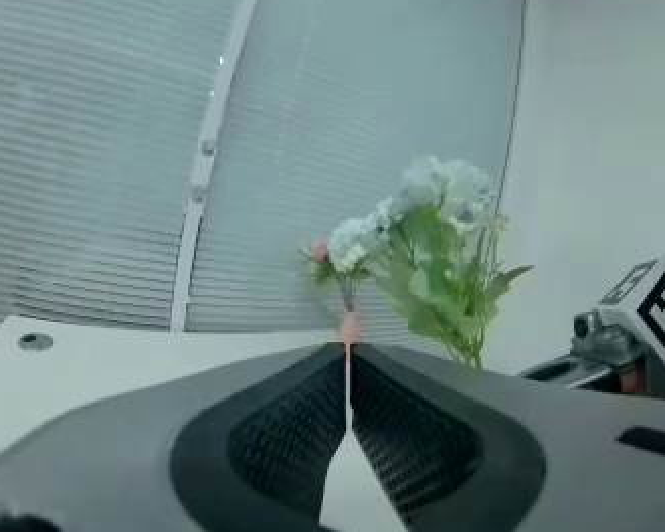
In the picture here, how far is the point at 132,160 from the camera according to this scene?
55.6cm

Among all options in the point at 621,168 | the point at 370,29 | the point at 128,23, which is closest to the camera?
the point at 128,23

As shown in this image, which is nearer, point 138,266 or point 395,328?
point 138,266

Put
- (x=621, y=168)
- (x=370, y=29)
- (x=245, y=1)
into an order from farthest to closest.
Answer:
(x=621, y=168)
(x=370, y=29)
(x=245, y=1)

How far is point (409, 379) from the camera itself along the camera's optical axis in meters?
0.086

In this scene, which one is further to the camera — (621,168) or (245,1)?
(621,168)

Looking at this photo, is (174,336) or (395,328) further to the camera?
(395,328)

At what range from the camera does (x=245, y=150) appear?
0.651m

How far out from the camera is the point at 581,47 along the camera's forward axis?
2.958 feet

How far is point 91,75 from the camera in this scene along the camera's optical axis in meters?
0.456

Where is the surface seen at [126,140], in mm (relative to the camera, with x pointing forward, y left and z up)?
(537, 439, 243)

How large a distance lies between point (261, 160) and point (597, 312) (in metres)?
0.670

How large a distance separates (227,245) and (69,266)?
0.358 m

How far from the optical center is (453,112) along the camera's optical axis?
2.887 ft

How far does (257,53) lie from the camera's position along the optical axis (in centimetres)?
58.3

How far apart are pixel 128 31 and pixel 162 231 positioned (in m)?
0.445

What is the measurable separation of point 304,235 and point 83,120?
22.47 inches

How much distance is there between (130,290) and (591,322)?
31.23 inches

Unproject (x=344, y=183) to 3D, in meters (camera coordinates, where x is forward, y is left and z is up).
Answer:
(0.785, -0.032, 0.219)

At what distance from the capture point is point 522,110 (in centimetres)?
101.9

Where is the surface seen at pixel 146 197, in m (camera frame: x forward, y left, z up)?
(0.594, 0.404, 0.134)

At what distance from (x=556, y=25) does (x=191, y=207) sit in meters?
1.766

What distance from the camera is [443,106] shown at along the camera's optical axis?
0.855m
